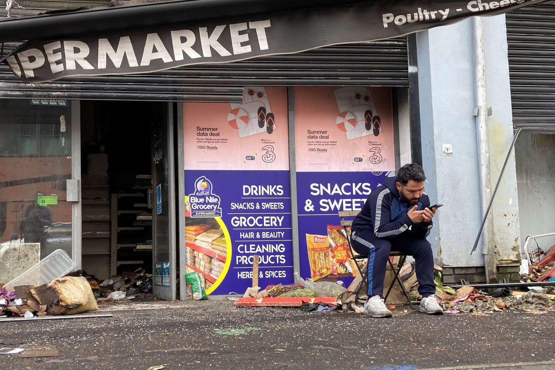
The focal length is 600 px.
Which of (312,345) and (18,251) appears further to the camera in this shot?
(18,251)

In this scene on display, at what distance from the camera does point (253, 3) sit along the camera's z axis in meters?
3.38

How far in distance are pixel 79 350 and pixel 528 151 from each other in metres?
7.34

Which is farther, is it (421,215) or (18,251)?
(18,251)

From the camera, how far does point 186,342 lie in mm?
4102

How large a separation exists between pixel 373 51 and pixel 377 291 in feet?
11.2

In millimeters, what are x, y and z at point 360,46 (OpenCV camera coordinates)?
(1022, -1701, 7395)

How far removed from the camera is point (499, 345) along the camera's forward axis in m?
3.91

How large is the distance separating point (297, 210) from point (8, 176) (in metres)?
3.43

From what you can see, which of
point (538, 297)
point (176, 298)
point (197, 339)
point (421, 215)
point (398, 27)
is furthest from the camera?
point (176, 298)

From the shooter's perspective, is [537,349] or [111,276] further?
[111,276]

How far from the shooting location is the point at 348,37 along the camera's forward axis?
353cm

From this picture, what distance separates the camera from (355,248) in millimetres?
5536

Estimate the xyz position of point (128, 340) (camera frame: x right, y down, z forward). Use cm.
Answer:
(-106, 111, 423)

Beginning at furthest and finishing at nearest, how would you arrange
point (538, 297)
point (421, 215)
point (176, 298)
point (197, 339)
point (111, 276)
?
1. point (111, 276)
2. point (176, 298)
3. point (538, 297)
4. point (421, 215)
5. point (197, 339)

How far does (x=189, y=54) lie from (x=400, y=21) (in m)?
1.26

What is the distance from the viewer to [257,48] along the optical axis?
352 cm

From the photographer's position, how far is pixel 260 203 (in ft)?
24.4

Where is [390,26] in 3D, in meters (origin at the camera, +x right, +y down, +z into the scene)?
(0.67, -0.94, 3.58)

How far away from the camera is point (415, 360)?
3.42 metres

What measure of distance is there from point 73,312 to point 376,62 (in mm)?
4548

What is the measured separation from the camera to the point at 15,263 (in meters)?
6.66

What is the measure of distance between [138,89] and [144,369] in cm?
401
